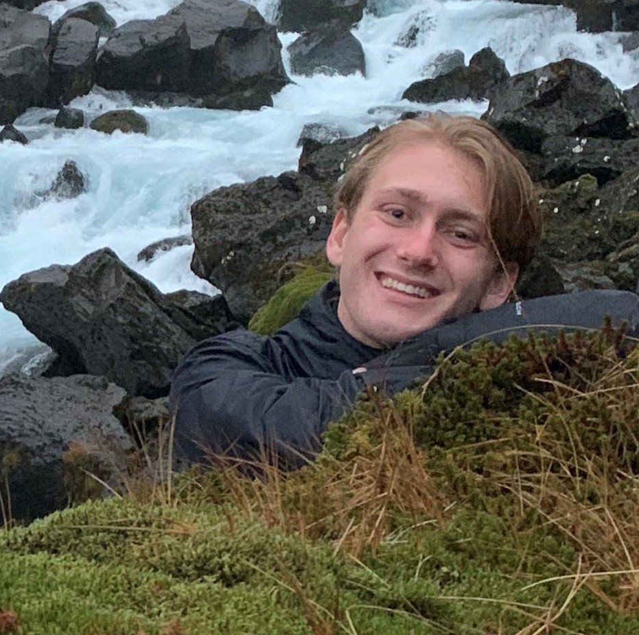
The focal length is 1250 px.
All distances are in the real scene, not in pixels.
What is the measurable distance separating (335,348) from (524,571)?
114cm

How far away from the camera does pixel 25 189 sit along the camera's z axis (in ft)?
75.6

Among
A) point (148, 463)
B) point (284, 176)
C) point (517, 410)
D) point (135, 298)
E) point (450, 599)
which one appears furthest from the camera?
point (284, 176)

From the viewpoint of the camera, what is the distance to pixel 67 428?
35.9ft

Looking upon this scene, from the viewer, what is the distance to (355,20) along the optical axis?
1395 inches

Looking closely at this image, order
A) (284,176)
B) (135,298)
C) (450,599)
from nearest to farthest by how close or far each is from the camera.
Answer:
1. (450,599)
2. (135,298)
3. (284,176)

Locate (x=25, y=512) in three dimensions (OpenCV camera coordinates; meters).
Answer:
(-2.46, 1.62, 10.61)

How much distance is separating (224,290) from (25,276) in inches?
97.0

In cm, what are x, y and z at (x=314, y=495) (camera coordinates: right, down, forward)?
(-2, 53, 389)

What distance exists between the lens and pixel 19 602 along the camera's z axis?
3123 millimetres

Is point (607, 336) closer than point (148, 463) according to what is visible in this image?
Yes

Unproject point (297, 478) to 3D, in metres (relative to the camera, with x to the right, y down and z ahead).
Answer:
(-0.07, 0.49, 4.02)

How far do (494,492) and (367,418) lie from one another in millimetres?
445

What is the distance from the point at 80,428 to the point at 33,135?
16314 millimetres

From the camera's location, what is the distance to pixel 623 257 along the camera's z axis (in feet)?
43.8

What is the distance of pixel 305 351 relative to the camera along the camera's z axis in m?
4.49

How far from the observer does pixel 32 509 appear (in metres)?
10.7

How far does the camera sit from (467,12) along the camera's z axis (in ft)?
116

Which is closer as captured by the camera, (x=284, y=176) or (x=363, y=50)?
(x=284, y=176)

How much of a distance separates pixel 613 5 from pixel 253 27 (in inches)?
381

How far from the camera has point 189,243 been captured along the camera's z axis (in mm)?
18980

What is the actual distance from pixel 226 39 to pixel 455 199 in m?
26.3

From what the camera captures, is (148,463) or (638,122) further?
(638,122)
